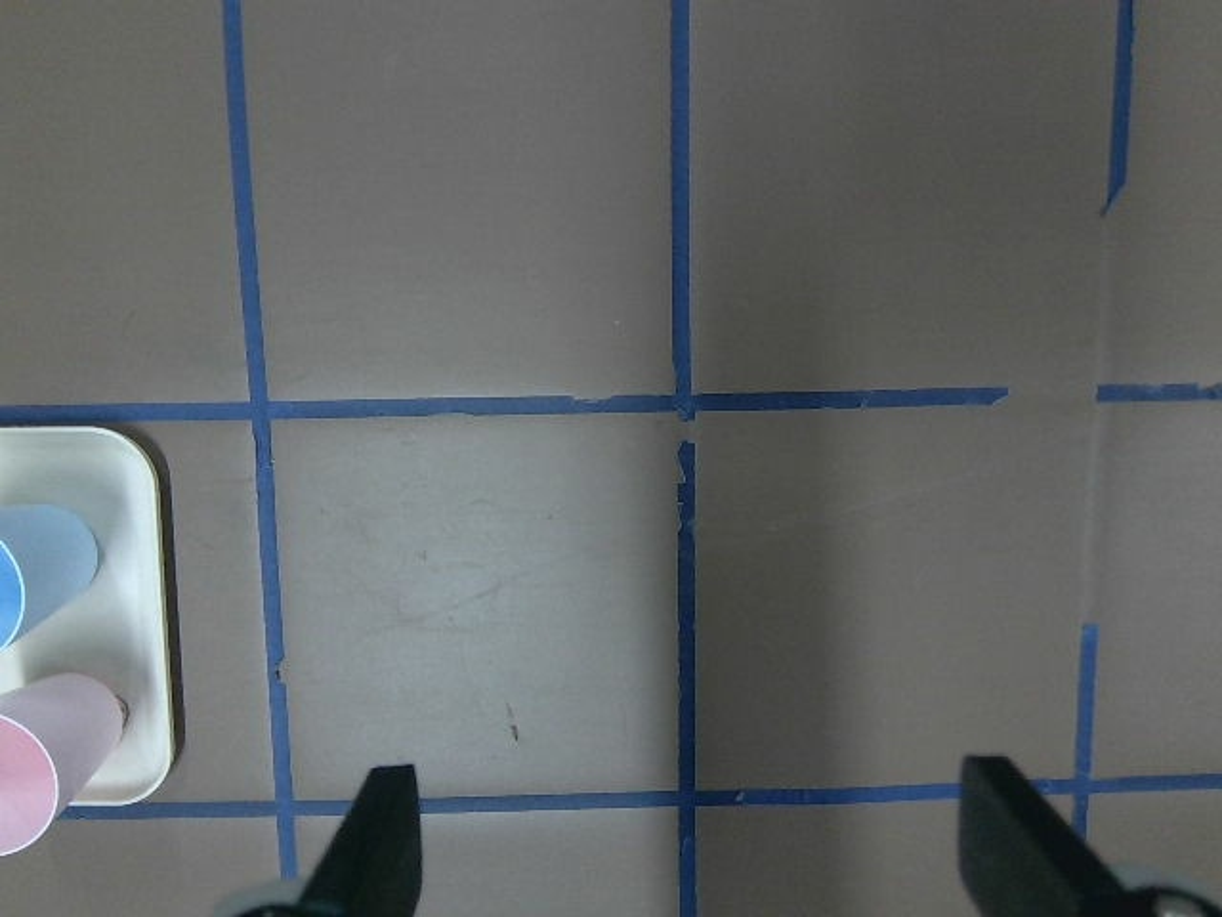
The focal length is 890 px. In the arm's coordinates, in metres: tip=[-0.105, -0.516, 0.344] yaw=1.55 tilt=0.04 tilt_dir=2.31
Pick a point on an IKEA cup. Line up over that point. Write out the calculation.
IKEA cup: at (48, 549)
Going straight down, the gripper lands at: (625, 509)
Gap right in the picture ≈ -0.301 m
Gap up in the picture ≈ -0.007 m
Picture right, in the arm's axes = (cos(yaw), sin(yaw)) = (cos(1.55), sin(1.55)) = (0.021, 1.000)
Picture up, in the arm's axes = (-sin(yaw), cos(yaw)) = (-1.000, 0.021)
Move = gap right * picture right + gap up * picture up = -0.301 * (0.021, 1.000) + (-0.007) * (-1.000, 0.021) = (0.001, -0.301) m
New position = tip + move = (-0.105, -0.516) + (0.001, -0.301) = (-0.104, -0.817) m
Length of the move = sqrt(0.001^2 + (-0.301)^2) = 0.301 m
Lined up before the move (within 0.02 m)? 0.301 >= 0.02, so no
